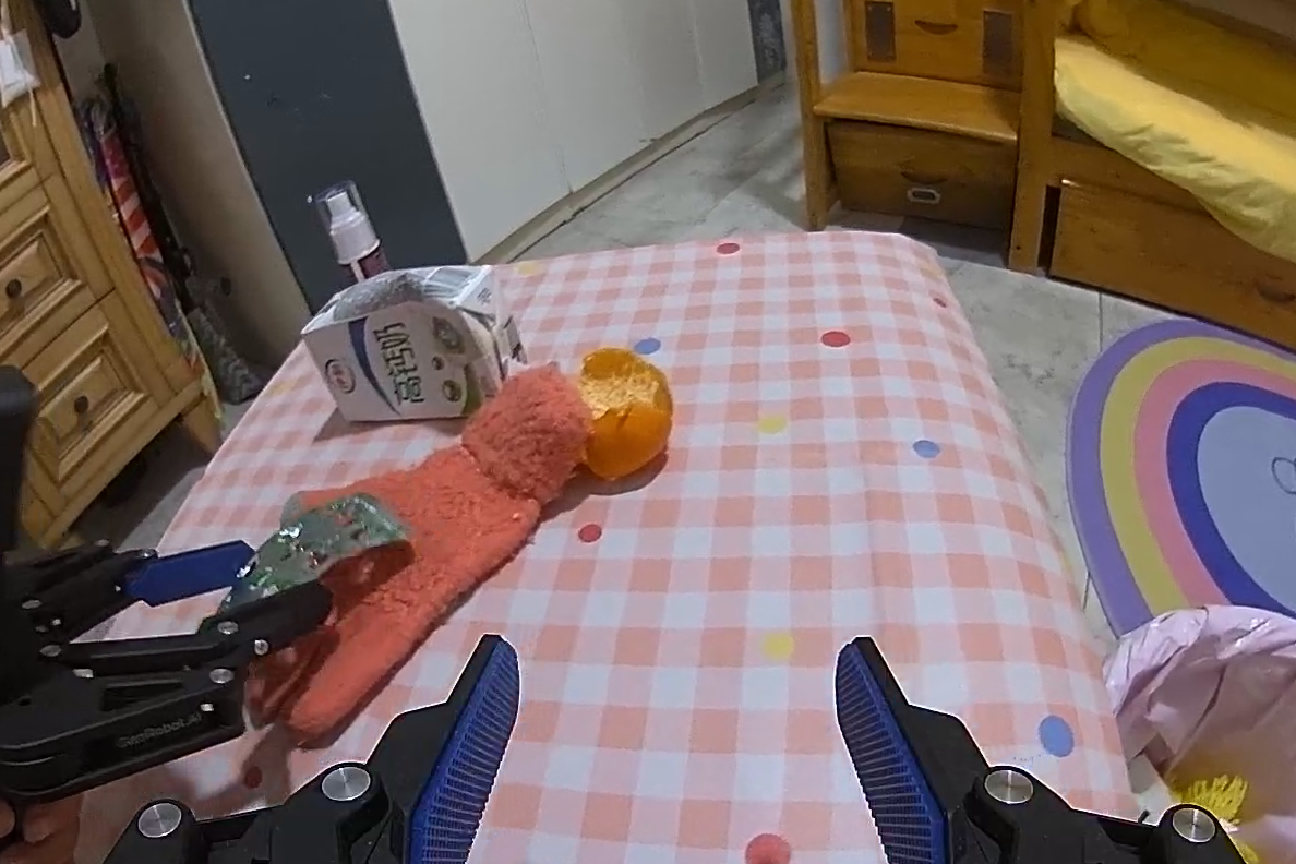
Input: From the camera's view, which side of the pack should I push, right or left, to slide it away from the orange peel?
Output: right
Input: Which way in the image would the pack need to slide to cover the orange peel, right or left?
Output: right
